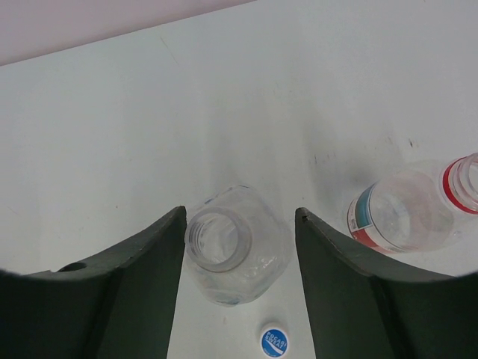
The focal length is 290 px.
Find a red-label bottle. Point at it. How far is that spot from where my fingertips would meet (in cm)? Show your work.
Where the fingertips would meet: at (239, 214), depth ≈ 14.9 cm
Red-label bottle: at (407, 217), depth ≈ 19.1 cm
Forward = object depth - fingertip depth = 19.1 - 14.9 = 4.2 cm
Right of the fingertips ≈ 11.0 cm
Down from the fingertips ≈ 0.7 cm
Distance = √(forward² + right² + down²) = √(4.2² + 11.0² + 0.7²) = 11.8 cm
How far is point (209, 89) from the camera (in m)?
0.360
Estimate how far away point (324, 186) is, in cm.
31.8
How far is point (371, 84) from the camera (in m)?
0.341
